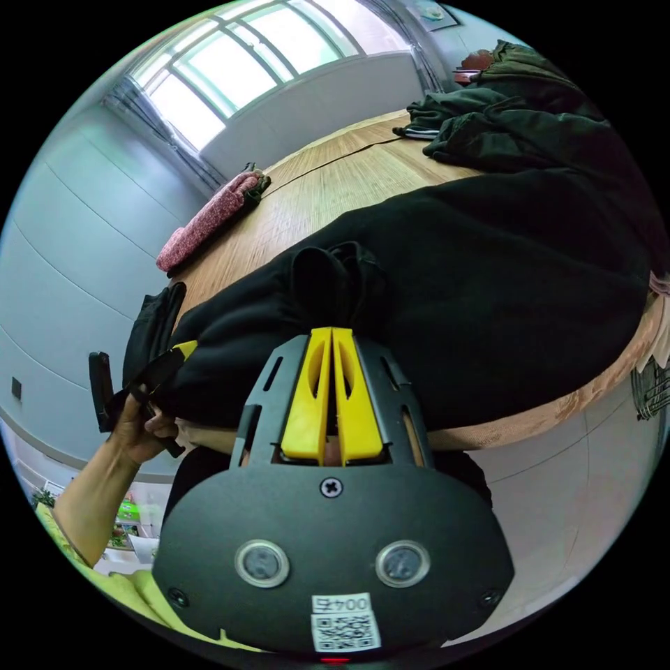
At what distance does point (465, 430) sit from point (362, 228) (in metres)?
0.196

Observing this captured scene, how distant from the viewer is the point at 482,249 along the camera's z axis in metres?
0.118

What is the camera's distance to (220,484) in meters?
0.042

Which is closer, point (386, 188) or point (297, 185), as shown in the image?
point (386, 188)

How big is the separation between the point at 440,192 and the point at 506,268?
106mm

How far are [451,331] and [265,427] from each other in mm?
113

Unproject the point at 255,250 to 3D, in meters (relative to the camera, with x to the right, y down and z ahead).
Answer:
(-0.177, -0.196, 0.382)

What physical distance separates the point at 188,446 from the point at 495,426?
17.96 inches

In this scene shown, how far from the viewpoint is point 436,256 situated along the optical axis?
0.132m

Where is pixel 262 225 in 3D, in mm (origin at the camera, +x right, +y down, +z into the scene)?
(-191, -296, 435)

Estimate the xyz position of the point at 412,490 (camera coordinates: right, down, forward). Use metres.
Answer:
(0.021, 0.042, 0.042)

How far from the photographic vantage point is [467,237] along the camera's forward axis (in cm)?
12.5

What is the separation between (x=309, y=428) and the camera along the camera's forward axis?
66 mm

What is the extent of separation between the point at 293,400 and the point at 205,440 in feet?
0.933

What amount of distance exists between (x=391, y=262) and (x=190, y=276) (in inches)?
29.90

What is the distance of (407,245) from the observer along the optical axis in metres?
0.144

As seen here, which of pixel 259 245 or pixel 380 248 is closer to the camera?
pixel 380 248

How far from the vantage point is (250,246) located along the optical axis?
16.13 inches

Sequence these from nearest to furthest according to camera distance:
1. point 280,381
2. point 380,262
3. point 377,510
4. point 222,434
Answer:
point 377,510, point 280,381, point 380,262, point 222,434

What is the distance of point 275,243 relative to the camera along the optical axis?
13.77 inches

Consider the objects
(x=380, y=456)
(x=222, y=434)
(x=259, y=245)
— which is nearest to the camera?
(x=380, y=456)

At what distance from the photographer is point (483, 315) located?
104 mm

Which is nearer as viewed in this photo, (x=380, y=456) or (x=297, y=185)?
(x=380, y=456)
